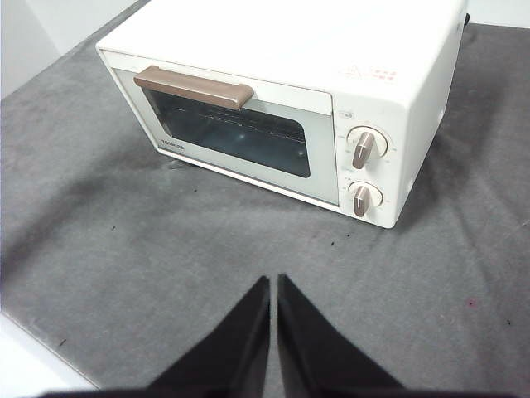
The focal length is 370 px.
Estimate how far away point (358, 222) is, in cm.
46.2
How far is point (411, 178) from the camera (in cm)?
41.7
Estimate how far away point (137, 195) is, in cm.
55.7
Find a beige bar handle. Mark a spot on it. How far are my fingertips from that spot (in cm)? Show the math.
Where the fingertips would meet: at (274, 287), depth ≈ 12.3 cm
Beige bar handle: at (204, 90), depth ≈ 36.3 cm
Forward = object depth - fingertip depth = 36.3 - 12.3 = 24.0 cm
Right of the fingertips ≈ -6.6 cm
Down from the fingertips ≈ -13.4 cm
Total distance = √(forward² + right² + down²) = √(24.0² + (-6.6)² + (-13.4)²) = 28.3 cm
